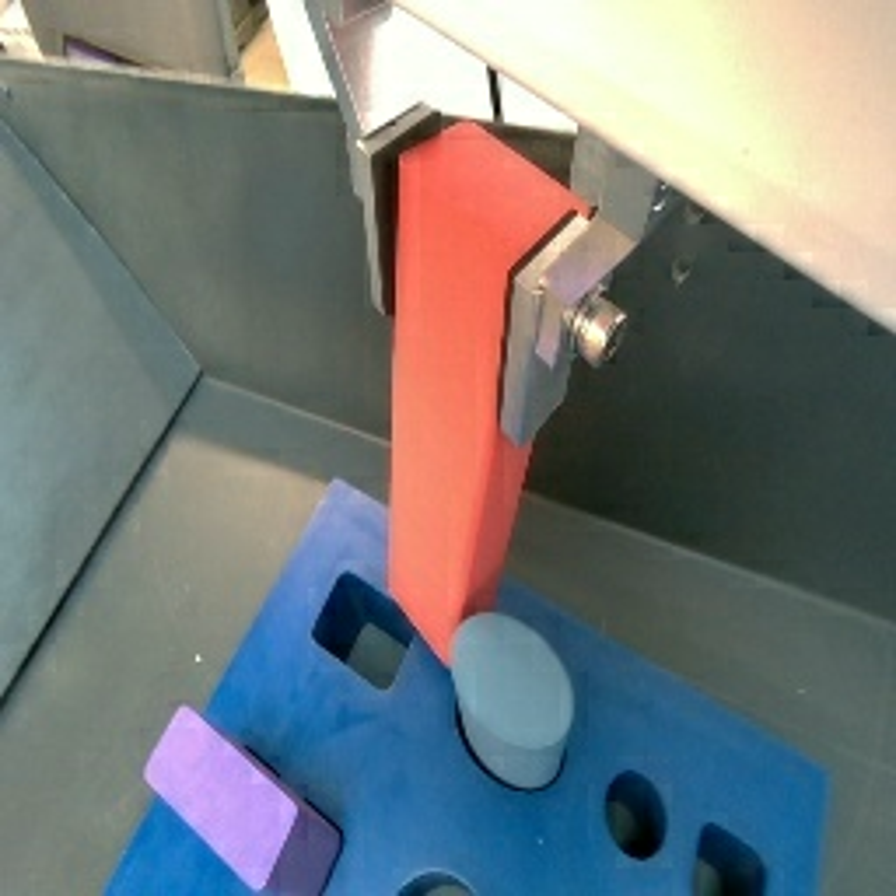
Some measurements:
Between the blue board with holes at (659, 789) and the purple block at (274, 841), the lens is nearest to the purple block.
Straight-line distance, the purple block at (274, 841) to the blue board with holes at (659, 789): 13.7 centimeters.
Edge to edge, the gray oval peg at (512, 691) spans 3.6 centimeters.
